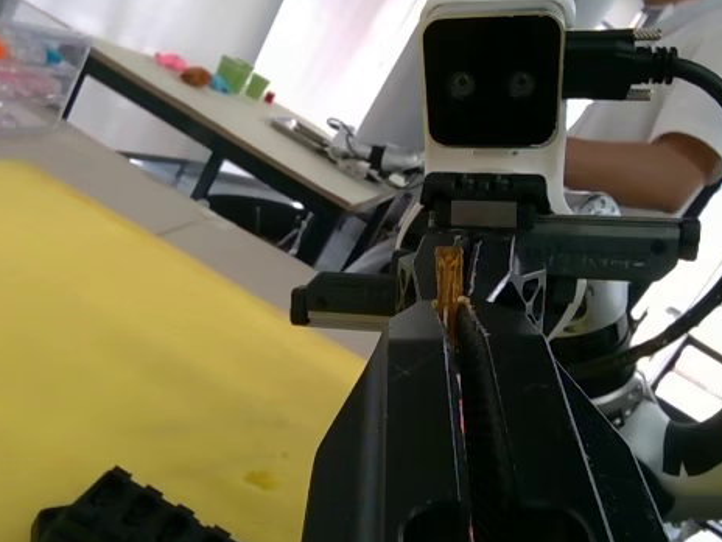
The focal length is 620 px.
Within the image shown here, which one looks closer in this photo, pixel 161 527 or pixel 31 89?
pixel 161 527

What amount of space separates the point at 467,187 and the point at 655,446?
24.0cm

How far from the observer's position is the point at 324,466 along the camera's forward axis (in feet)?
0.215

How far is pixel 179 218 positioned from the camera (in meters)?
0.705

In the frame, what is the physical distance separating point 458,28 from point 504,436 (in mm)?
145

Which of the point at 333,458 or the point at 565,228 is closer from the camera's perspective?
the point at 333,458

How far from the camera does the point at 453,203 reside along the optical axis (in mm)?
191

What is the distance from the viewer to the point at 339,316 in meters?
0.190

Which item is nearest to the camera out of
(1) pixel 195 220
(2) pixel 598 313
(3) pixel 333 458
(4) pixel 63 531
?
(3) pixel 333 458

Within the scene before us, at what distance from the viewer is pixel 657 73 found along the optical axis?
180mm

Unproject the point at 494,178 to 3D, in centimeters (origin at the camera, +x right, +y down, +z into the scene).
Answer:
(4.1, -2.9, 18.8)

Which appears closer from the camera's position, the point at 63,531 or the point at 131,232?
the point at 63,531

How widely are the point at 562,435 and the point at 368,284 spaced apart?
13.0cm

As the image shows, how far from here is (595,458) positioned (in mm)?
62

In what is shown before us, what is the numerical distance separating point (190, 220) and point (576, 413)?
27.26 inches

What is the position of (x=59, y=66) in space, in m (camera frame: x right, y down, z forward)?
(-0.345, -0.234, 0.702)

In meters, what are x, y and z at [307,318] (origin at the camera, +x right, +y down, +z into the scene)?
(-0.017, 0.015, 0.193)

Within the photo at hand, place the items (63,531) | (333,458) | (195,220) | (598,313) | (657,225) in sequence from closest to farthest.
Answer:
(333,458) < (657,225) < (63,531) < (598,313) < (195,220)

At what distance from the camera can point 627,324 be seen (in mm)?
326

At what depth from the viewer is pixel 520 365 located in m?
0.072

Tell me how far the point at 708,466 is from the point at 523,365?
12.75 inches

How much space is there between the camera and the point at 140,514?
23.8 centimetres

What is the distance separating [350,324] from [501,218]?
5.7 cm
